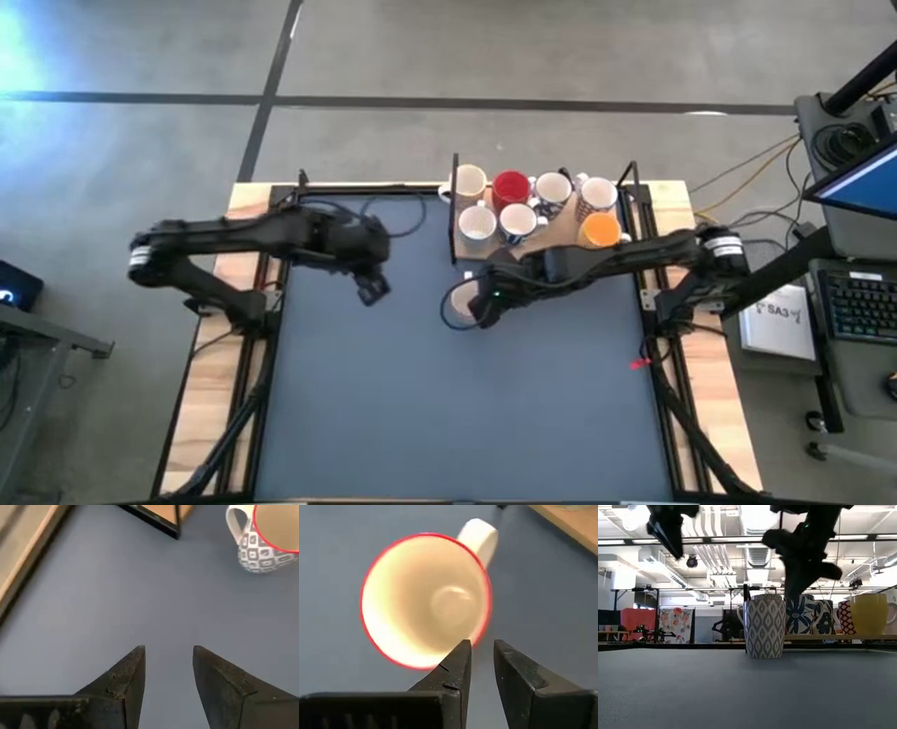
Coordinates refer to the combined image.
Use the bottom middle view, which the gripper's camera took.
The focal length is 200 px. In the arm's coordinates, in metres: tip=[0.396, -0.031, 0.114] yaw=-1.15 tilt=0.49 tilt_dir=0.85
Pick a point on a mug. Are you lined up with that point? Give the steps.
Mug: pixel (425, 598)
Where the gripper would land: (500, 642)
Gap right in the picture ~ -0.060 m
Gap up in the picture ~ 0.040 m
Picture right, in the arm's axes = (cos(yaw), sin(yaw)) = (cos(-1.15), sin(-1.15)) = (0.408, -0.913)
Picture up, in the arm's axes = (-sin(yaw), cos(yaw)) = (0.913, 0.408)
Move = gap right * picture right + gap up * picture up = -0.060 * (0.408, -0.913) + 0.040 * (0.913, 0.408) = (0.012, 0.071) m
Goal = tip + move = (0.396, -0.031) + (0.012, 0.071) = (0.408, 0.040) m
Length of the move = sqrt(0.012**2 + 0.071**2) = 0.072 m
Lined up (within 0.02 m)? 0.072 >= 0.02, so no
